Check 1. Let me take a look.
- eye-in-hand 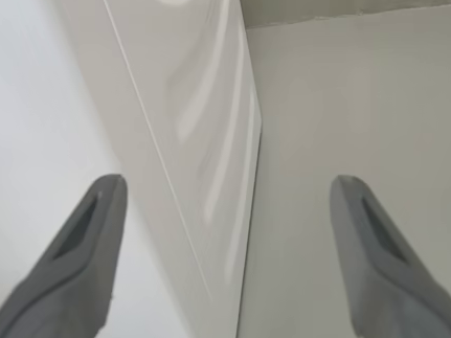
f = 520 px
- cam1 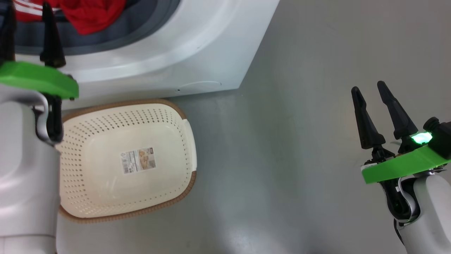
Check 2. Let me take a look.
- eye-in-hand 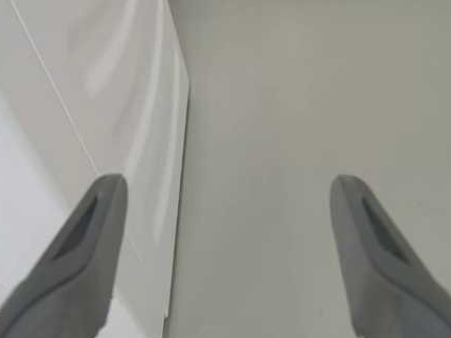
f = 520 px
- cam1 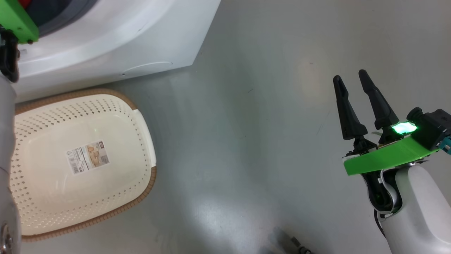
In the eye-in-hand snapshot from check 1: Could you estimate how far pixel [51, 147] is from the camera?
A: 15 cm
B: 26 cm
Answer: B
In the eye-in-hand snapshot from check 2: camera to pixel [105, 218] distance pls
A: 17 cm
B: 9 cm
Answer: B
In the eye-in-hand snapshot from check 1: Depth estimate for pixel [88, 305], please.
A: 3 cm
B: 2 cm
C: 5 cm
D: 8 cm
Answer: D
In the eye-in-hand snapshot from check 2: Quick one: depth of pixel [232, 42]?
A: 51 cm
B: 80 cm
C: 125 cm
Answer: B
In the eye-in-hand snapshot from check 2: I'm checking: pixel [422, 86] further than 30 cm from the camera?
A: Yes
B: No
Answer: A
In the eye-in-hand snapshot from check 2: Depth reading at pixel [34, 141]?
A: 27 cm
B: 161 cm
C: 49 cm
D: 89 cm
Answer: A
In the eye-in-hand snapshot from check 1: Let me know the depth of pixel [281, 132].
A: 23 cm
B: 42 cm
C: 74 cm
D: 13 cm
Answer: C
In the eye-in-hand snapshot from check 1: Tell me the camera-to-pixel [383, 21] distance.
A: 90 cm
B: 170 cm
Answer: A
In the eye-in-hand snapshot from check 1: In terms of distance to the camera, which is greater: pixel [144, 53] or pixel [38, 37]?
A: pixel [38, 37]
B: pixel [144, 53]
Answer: B
